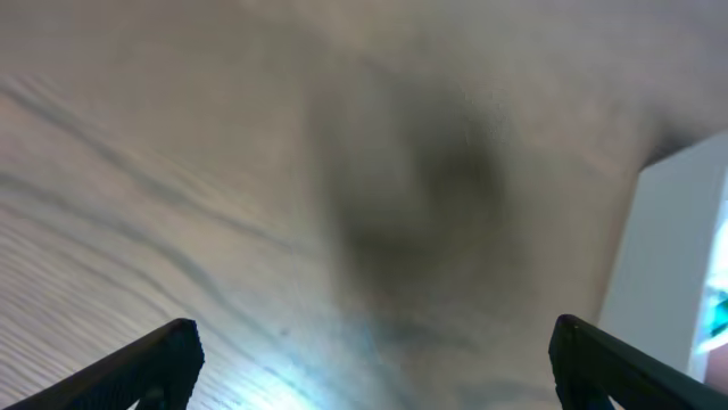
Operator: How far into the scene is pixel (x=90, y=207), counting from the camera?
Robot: ~0.291 meters
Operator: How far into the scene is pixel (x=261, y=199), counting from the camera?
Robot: ~0.300 meters
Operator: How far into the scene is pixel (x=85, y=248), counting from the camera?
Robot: ~0.282 meters
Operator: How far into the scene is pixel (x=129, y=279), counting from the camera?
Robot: ~0.278 meters
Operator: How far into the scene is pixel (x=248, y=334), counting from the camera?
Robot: ~0.272 meters
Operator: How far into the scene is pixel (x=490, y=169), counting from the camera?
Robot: ~0.319 meters
